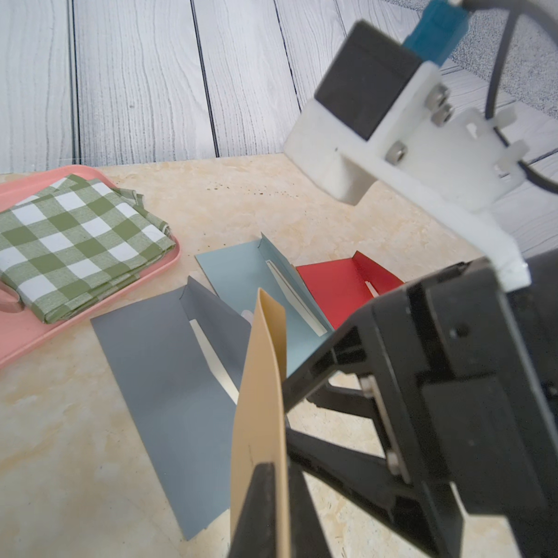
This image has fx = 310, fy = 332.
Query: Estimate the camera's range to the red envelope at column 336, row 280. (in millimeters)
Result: Around 457 mm.
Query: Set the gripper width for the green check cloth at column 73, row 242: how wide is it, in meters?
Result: Around 0.175 m.
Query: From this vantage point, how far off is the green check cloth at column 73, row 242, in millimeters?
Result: Around 355 mm.
